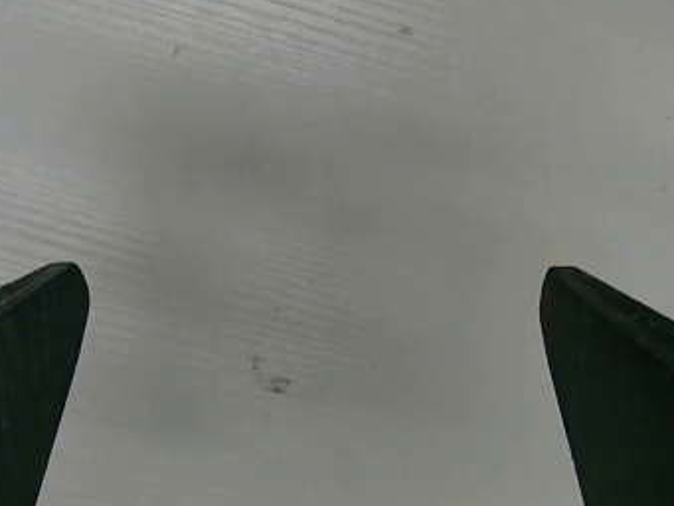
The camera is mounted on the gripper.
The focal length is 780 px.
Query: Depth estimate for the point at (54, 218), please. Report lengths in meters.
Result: It's roughly 0.249 m from the lens.
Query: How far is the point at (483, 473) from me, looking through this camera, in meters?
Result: I'd say 0.297 m.
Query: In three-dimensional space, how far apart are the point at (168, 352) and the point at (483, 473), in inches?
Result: About 5.0 in apart.
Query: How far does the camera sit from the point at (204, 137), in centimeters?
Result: About 25.0 cm from the camera.
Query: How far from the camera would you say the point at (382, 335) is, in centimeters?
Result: I'd estimate 27.6 cm.
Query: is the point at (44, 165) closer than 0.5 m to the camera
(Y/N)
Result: Y.
